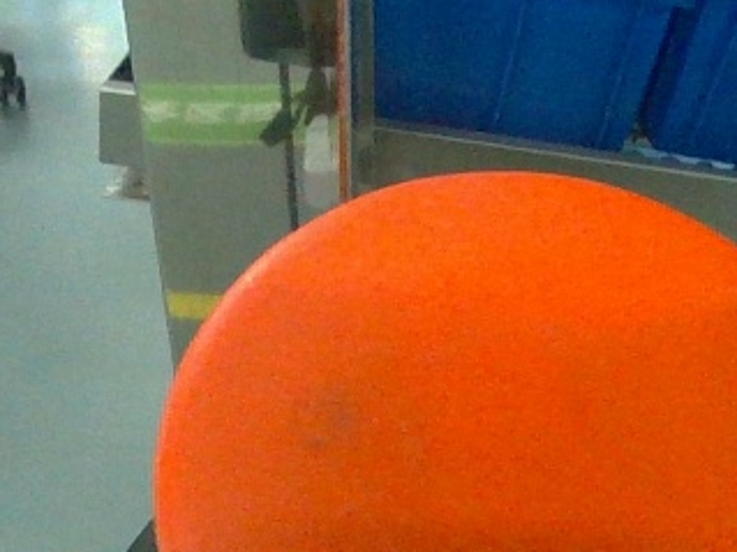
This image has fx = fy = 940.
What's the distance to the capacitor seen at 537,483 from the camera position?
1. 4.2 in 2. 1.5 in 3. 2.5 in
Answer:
3
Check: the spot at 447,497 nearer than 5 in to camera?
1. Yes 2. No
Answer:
1
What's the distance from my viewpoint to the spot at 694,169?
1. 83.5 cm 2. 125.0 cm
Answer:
1
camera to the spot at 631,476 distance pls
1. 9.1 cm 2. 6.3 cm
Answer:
2
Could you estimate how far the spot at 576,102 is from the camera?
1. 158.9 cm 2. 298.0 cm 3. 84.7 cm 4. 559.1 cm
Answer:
3
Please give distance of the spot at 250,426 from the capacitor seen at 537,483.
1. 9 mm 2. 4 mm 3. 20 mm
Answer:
3
